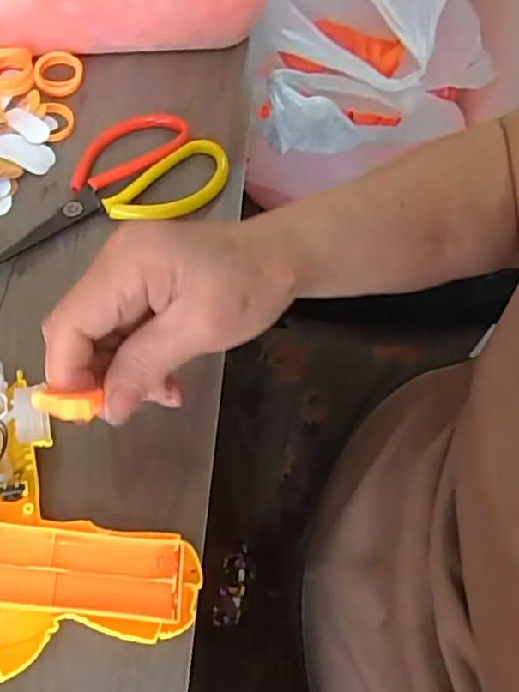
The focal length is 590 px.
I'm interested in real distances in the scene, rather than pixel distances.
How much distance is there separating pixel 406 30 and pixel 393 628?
18.78 inches

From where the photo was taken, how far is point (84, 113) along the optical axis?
15.96 inches

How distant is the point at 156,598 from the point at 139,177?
0.838 ft

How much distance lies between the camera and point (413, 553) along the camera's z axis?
0.30 meters

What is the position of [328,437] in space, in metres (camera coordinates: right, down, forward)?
(0.045, 0.066, 0.437)

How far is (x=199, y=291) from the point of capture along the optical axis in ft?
0.71

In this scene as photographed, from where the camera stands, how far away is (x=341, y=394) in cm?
45.1

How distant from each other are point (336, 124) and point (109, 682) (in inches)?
17.64

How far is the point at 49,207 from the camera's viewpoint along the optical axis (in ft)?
1.19

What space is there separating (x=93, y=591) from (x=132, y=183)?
246 mm

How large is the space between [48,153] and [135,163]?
0.203 ft

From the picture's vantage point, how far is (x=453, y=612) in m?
0.27

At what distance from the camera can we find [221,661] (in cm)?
43.5

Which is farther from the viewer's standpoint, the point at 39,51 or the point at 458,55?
the point at 458,55

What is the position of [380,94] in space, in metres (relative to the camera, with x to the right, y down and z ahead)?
(0.105, -0.233, 0.566)

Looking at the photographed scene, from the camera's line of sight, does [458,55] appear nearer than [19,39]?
No

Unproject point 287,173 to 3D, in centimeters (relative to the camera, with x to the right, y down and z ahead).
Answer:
(2.4, -18.7, 64.5)

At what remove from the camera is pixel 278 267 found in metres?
0.24

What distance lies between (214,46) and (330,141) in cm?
13.3

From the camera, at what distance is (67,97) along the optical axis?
0.41 metres
